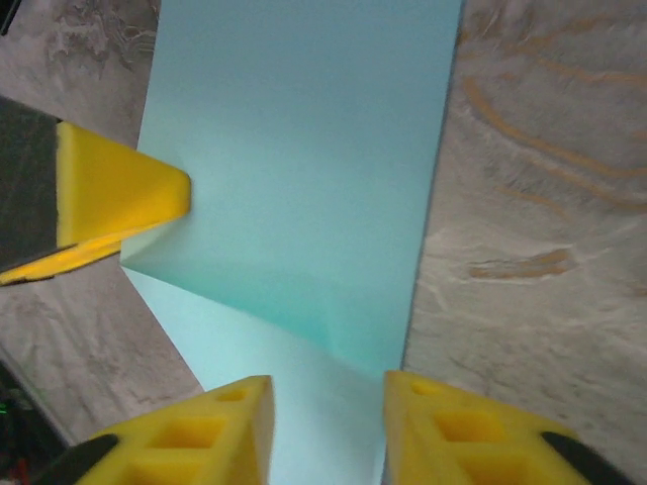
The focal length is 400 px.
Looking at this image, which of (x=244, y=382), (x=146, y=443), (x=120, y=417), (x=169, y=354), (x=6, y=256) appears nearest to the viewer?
(x=146, y=443)

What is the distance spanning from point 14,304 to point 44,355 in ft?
0.28

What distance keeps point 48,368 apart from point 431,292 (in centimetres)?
34.3

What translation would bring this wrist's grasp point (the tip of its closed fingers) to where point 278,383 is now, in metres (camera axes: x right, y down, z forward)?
(-0.018, 0.016, 0.050)

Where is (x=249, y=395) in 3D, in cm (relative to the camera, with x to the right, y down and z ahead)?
(-1.5, 3.1, 7.9)

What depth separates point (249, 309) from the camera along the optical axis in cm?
14.5

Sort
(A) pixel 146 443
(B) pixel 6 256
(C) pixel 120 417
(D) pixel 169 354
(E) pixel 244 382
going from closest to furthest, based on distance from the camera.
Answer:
(A) pixel 146 443, (E) pixel 244 382, (B) pixel 6 256, (D) pixel 169 354, (C) pixel 120 417

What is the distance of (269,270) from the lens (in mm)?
140

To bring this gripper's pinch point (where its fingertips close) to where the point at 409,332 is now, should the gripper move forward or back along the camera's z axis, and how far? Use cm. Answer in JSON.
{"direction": "forward", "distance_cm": 2.2}

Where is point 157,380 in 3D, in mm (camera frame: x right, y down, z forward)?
(-89, 73, 209)

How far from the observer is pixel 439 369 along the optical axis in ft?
0.36

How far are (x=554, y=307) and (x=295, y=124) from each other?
9.4 centimetres

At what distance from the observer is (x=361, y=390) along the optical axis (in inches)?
4.96

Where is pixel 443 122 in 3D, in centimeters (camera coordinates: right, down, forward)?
(3.2, -3.2, 10.6)

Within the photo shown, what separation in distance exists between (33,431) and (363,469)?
1.088ft

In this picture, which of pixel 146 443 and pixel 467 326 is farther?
pixel 467 326

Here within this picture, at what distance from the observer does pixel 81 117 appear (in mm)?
253

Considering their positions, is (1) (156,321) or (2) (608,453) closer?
(2) (608,453)

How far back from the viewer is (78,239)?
11.0 centimetres

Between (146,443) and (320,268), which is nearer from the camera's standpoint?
(146,443)

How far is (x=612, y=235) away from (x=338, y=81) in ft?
0.28

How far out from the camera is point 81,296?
0.27 metres

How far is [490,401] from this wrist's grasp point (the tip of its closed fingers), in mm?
36

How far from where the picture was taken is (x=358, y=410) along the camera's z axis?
127 millimetres

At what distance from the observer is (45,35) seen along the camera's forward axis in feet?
0.93

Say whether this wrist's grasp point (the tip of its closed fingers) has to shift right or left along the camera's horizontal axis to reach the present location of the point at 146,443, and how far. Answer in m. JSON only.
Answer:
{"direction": "left", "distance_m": 0.030}

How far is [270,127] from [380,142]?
4.2cm
